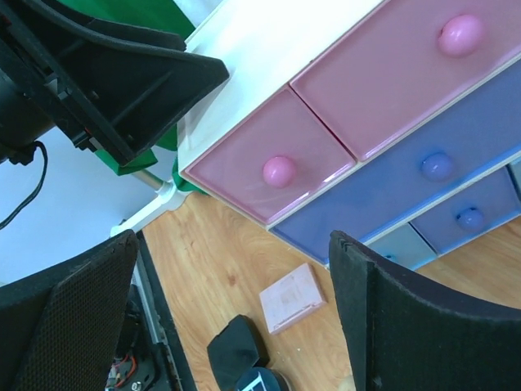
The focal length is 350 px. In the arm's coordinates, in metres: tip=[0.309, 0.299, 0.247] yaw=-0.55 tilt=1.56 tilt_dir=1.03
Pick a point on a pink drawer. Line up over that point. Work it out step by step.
Pink drawer: pixel (430, 43)
Going straight down, the gripper lands at: (418, 357)
Error right in the image ≈ 0.100 m
Error up in the image ≈ 0.085 m
Image right, in the arm's axes = (cos(yaw), sin(yaw)) = (cos(-0.55), sin(-0.55)) = (0.853, -0.523)
Image up, in the arm's axes = (-sin(yaw), cos(yaw)) = (0.523, 0.853)
Move = error right × image right + error up × image up = 0.100 × (0.853, -0.523) + 0.085 × (0.523, 0.853) = (0.130, 0.020) m
Target = tip + move = (0.309, 0.299) + (0.130, 0.020) = (0.439, 0.319) m
Length of the move = √(0.130² + 0.020²) = 0.132 m
Lined up before moving (within 0.02 m)? 0.132 ≥ 0.02, so no
